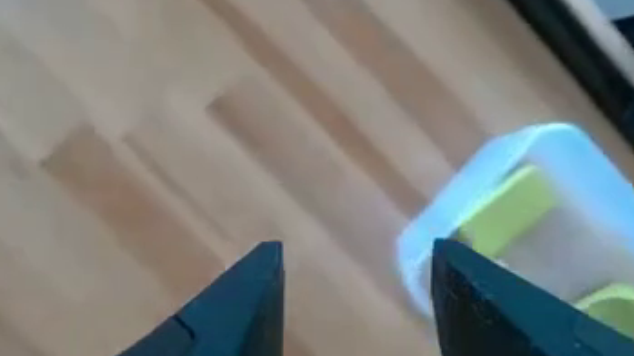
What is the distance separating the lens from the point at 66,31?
0.335m

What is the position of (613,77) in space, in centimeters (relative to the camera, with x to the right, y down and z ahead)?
(19.1, -6.5, 37.9)

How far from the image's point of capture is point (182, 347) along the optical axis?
0.067 m

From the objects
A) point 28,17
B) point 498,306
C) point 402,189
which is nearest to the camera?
point 498,306

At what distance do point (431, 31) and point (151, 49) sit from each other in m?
0.173

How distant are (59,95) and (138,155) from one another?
0.187ft

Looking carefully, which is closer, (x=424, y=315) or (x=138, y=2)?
(x=138, y=2)

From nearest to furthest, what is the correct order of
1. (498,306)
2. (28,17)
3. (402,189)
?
(498,306) → (28,17) → (402,189)

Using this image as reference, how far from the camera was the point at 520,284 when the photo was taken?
8.6 centimetres

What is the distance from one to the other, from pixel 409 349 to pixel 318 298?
0.071m

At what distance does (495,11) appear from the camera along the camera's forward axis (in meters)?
0.377

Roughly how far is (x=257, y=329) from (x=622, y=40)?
15.19 inches

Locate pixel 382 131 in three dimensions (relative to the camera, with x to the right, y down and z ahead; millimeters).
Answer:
(41, -29, 372)

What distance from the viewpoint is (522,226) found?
0.376 metres

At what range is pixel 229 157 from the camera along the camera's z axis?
0.358 m

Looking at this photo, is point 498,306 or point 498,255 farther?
point 498,255

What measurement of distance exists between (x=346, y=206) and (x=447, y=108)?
0.090 meters

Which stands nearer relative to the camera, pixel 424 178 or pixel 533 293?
pixel 533 293

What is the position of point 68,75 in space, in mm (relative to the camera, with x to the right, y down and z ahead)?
(-145, -60, 338)

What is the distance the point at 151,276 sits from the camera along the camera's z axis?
357 millimetres

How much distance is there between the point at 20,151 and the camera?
0.337 m

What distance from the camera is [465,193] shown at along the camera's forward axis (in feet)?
1.227

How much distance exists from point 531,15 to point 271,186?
0.196m
